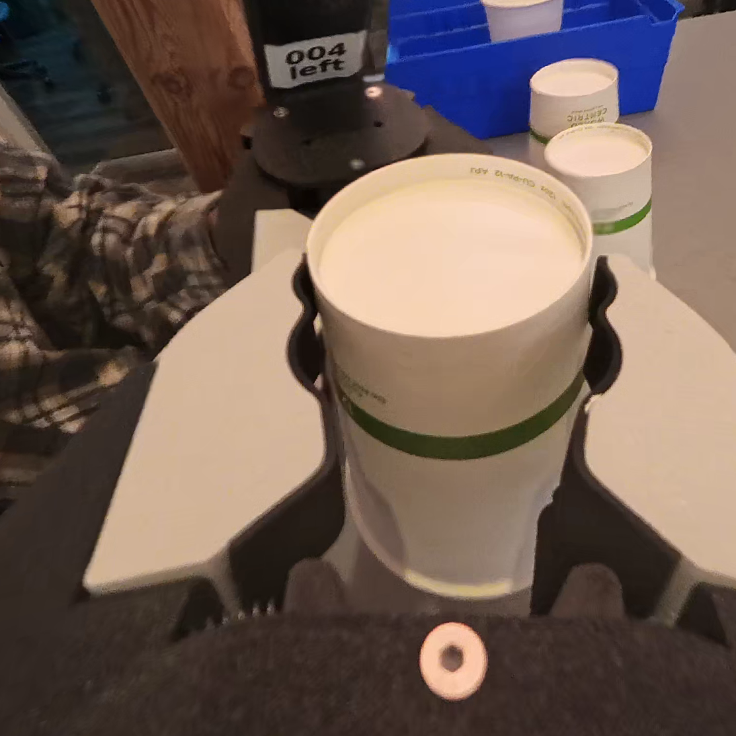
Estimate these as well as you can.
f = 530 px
Looking through the camera, the surface at (335, 552) is about 31.0 cm away.
The surface at (660, 118) sits 47.3 cm from the camera.
The surface at (205, 136) is at a depth of 81.3 cm.
The z-distance from the camera to the surface at (627, 577) is 6.7 cm.
Measured from the camera, the farther of the surface at (412, 227) and the surface at (6, 619) is the surface at (412, 227).
Along the camera's viewing axis, the surface at (260, 319) is 10.4 cm out.
The surface at (412, 227) lies at a distance from the surface at (660, 118) of about 50.9 cm.
